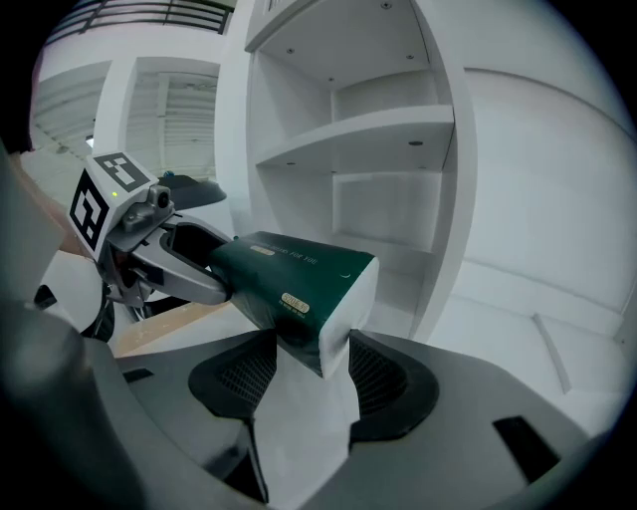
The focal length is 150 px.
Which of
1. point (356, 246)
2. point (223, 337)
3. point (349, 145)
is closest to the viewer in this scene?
point (349, 145)

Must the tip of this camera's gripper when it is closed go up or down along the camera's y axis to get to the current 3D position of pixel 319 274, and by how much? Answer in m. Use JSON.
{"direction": "up", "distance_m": 0.041}

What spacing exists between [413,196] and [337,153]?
8.16 inches

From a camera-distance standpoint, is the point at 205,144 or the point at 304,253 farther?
the point at 205,144

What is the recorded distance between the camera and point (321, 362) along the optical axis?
78 mm

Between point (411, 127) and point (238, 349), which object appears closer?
point (238, 349)

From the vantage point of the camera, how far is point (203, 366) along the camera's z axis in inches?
1.74

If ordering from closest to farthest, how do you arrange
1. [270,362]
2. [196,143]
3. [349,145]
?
[270,362] → [349,145] → [196,143]

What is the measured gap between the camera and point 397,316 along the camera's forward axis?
0.707ft

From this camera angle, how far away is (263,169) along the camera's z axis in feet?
0.74

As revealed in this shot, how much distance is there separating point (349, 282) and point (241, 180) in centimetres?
91.0

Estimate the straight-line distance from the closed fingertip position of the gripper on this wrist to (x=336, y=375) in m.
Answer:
0.10

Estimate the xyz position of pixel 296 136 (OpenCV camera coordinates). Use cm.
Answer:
(-2.6, -14.0, 15.1)

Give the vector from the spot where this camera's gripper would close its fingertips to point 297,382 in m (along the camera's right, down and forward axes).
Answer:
(-0.016, 0.089, 0.033)

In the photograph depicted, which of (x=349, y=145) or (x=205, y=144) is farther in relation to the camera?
(x=205, y=144)

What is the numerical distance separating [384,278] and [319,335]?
0.980 feet

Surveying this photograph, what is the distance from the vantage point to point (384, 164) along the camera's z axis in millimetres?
231

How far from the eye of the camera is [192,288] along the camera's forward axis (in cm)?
10.8

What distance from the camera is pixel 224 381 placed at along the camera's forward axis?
0.05 m

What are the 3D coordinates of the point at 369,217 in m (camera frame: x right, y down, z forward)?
(0.133, -0.096, 0.368)

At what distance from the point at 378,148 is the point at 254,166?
0.19m

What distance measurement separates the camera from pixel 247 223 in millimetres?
801

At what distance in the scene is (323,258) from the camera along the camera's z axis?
99mm

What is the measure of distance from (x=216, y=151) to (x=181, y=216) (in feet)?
4.10

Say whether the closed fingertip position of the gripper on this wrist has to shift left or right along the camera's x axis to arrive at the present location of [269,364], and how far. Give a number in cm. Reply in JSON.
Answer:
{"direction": "left", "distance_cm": 2.5}

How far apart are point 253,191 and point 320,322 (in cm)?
24.6

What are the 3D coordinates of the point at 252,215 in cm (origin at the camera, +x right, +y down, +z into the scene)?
(-11.8, -7.1, 25.6)
